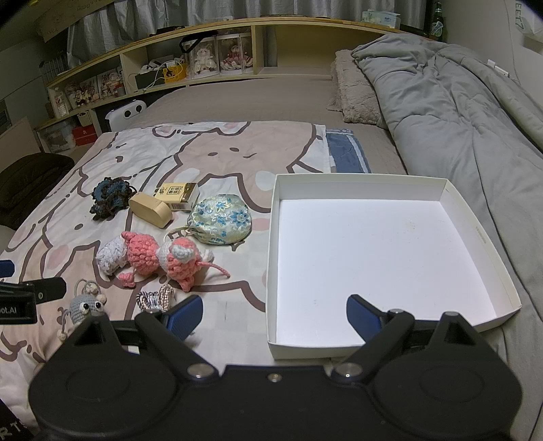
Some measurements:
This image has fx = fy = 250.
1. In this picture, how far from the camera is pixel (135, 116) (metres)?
Approx. 1.025 metres
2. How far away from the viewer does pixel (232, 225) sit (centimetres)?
Approx. 36.8 centimetres
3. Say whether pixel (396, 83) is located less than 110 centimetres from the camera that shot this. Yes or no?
Yes
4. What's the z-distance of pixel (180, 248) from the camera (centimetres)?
Approx. 26.3 centimetres
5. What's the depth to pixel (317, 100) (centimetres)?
Approx. 82.9 centimetres
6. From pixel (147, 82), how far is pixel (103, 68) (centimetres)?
Approx. 44.2 centimetres
